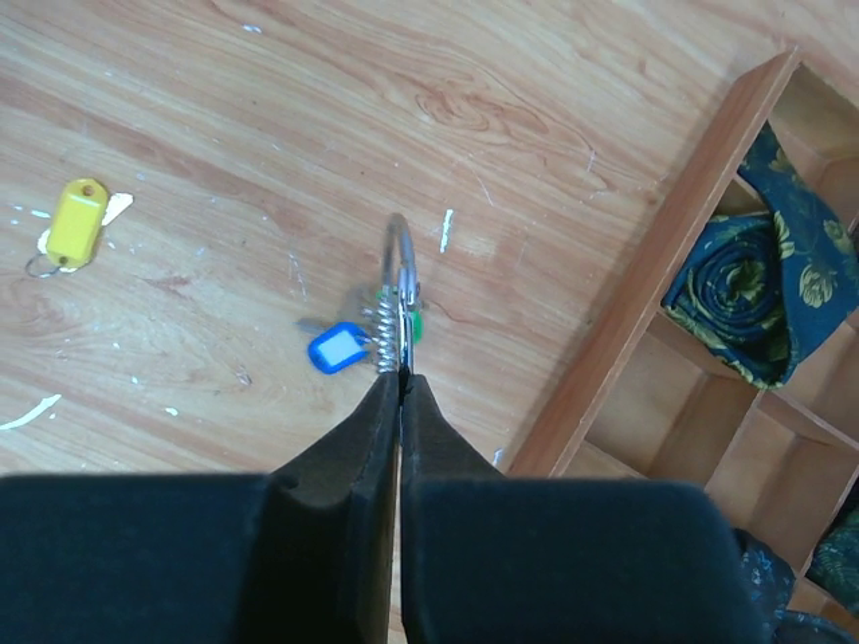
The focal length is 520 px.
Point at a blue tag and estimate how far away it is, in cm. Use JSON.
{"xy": [336, 349], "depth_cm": 27.6}
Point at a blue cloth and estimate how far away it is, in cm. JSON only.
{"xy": [765, 287], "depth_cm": 30.7}
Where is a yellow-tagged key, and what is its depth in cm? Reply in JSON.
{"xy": [82, 207], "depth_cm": 27.5}
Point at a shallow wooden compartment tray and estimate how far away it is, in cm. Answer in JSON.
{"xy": [642, 405], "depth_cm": 33.6}
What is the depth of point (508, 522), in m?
0.03
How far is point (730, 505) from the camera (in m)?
0.35
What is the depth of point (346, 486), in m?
0.07
